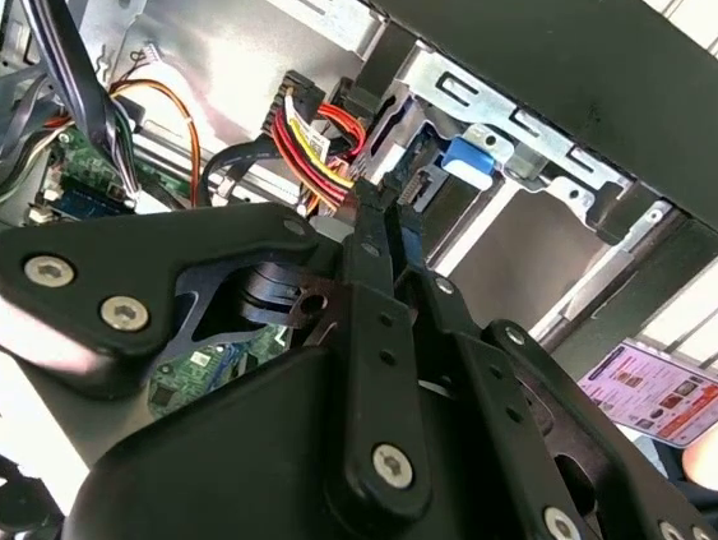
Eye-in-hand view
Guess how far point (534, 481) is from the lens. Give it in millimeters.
Approx. 72 millimeters
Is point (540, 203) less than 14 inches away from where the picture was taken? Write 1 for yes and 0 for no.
1
